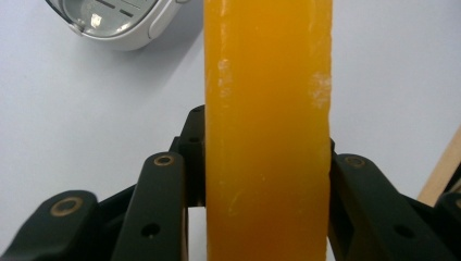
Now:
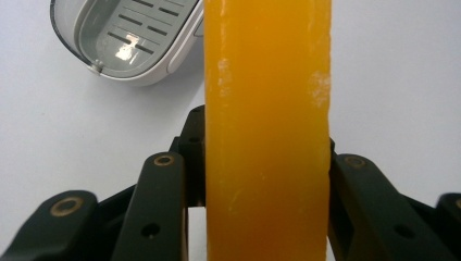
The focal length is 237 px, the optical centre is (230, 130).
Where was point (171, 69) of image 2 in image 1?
[153, 33]
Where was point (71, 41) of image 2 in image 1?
[54, 1]
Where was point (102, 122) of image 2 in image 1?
[85, 88]
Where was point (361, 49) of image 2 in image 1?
[341, 30]
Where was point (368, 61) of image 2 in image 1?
[346, 42]
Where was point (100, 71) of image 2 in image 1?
[82, 30]
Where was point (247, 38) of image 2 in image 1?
moved
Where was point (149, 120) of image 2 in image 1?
[131, 88]
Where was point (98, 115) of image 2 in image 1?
[81, 81]
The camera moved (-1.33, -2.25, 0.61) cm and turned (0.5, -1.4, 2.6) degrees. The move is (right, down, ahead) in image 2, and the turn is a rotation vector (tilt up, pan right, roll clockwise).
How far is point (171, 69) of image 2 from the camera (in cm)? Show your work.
Same point in image 1: (153, 33)
Lens distortion: small
With the camera's turn undone = (153, 33) rotated by (-0.5, 1.4, -2.6) degrees = (155, 40)
Parallax in y = 40 - 69 = -29 px
Pixels from centre = 40 - 130 = -90 px
Depth = (focal length * move down - pixels from centre * move ahead) / parallax = (237 * (-2.25) - (-90) * 0.61) / (-29) = (-533.25 - (-54.9)) / (-29) = -478.35 / (-29) = 16.5 cm
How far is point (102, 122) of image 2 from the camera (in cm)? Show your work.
Same point in image 1: (85, 88)
Lens distortion: small
With the camera's turn undone = (85, 88) rotated by (-0.5, 1.4, -2.6) degrees = (91, 97)
Parallax in y = 97 - 122 = -25 px
Pixels from centre = 97 - 130 = -33 px
Depth = (focal length * move down - pixels from centre * move ahead) / parallax = (237 * (-2.25) - (-33) * 0.61) / (-25) = (-533.25 - (-20.13)) / (-25) = -513.12 / (-25) = 20.5 cm
